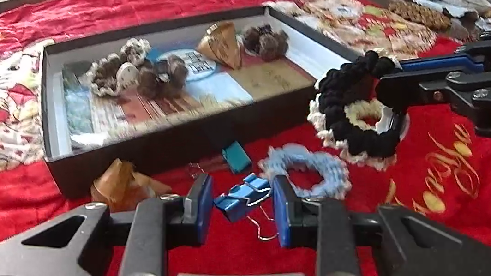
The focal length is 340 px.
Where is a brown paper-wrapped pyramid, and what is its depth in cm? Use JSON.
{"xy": [218, 44], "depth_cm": 39.2}
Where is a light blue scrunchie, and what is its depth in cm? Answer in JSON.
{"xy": [290, 157], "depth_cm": 26.3}
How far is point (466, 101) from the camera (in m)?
0.129
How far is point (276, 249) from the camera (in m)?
0.206
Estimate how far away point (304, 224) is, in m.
0.095
